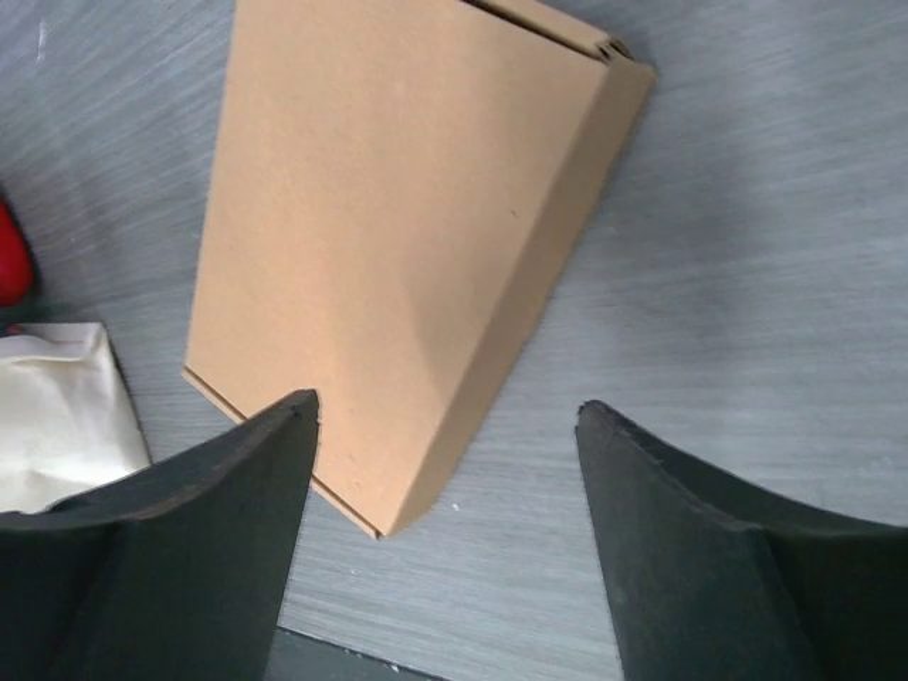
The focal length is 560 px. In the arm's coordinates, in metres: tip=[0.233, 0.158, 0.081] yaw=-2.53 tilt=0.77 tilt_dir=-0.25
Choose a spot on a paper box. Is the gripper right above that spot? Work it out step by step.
Paper box: at (417, 149)
Spot straight below the gripper: (546, 340)
Error right in the picture ≈ -0.031 m
Error up in the picture ≈ 0.066 m
Picture right, in the arm's axes = (cos(yaw), sin(yaw)) = (cos(-2.53), sin(-2.53)) = (-0.819, -0.574)
Picture up, in the arm's axes = (-sin(yaw), cos(yaw)) = (0.574, -0.819)
Move = error right × picture right + error up × picture up = -0.031 × (-0.819, -0.574) + 0.066 × (0.574, -0.819) = (0.063, -0.036) m
New position = tip + move = (0.233, 0.158) + (0.063, -0.036) = (0.296, 0.122) m
Length of the move = √(0.063² + (-0.036)²) = 0.073 m
Lined up (within 0.02 m)? 0.073 ≥ 0.02, so no
